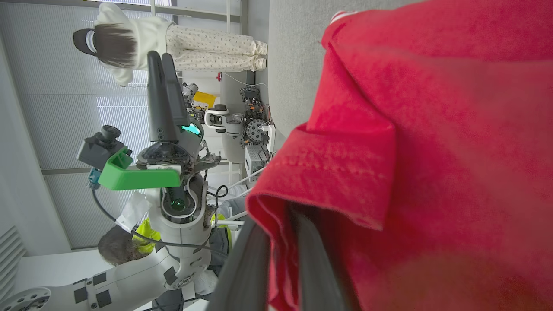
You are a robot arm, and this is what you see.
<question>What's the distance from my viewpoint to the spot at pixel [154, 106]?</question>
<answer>206 millimetres.</answer>
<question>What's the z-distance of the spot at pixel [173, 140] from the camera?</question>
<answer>228 millimetres.</answer>
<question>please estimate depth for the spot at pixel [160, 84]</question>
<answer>201 millimetres.</answer>
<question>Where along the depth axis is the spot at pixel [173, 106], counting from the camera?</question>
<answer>212 millimetres.</answer>
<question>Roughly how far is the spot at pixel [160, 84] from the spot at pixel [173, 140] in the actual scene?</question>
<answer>59 millimetres.</answer>
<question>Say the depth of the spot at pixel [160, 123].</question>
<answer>208 millimetres.</answer>
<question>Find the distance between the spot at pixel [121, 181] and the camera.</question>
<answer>200 millimetres.</answer>
